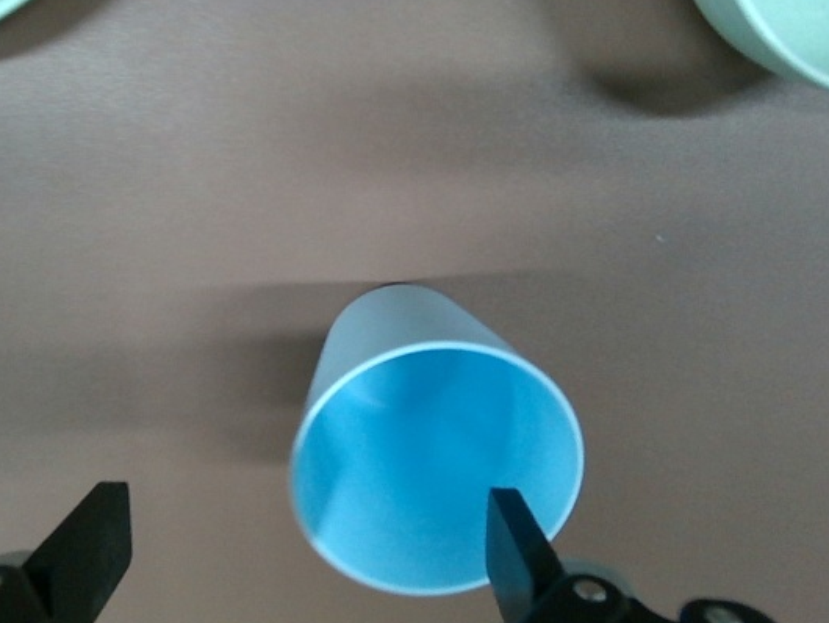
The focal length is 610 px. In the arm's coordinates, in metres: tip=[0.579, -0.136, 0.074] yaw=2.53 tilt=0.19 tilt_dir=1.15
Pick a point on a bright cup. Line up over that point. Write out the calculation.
Bright cup: pixel (437, 456)
Spot straight below the gripper: (309, 518)
Offset right in the picture ≈ 0.044 m
Offset up in the picture ≈ -0.012 m (measured parallel to the ground, though from here the point appears above the landing spot)
Picture right, in the arm's axes = (cos(yaw), sin(yaw)) = (cos(2.53), sin(2.53)) = (-0.819, 0.574)
Picture up, in the arm's axes = (-sin(yaw), cos(yaw)) = (-0.574, -0.819)
Move = offset right * picture right + offset up * picture up = 0.044 * (-0.819, 0.574) + (-0.012) * (-0.574, -0.819) = (-0.029, 0.035) m
Goal = tip + move = (0.579, -0.136) + (-0.029, 0.035) = (0.550, -0.101) m
Length of the move = sqrt((-0.029)^2 + 0.035^2) = 0.045 m
Lined up already (within 0.02 m)? 0.045 >= 0.02, so no
